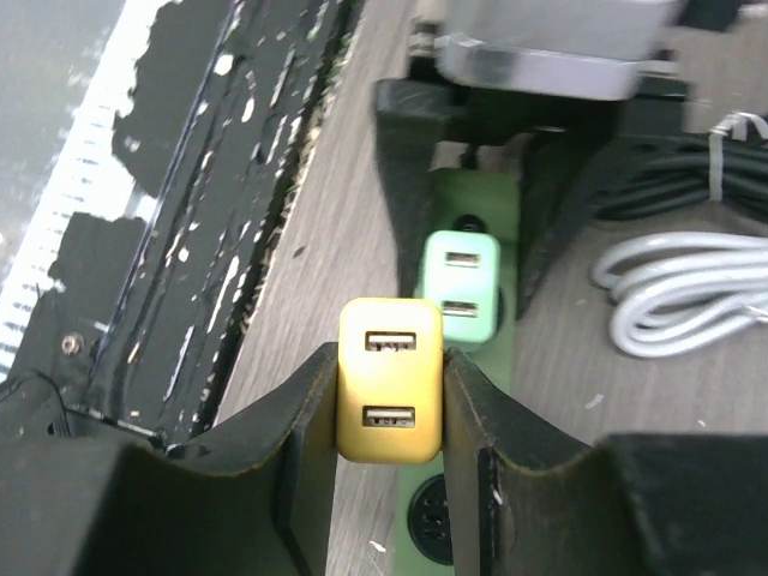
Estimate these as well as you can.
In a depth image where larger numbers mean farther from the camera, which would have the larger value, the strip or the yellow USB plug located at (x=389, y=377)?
the strip
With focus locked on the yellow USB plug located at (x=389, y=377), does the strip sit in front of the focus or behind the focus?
behind the focus
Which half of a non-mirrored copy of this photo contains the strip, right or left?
right
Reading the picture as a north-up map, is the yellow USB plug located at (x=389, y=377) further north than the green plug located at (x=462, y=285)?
no
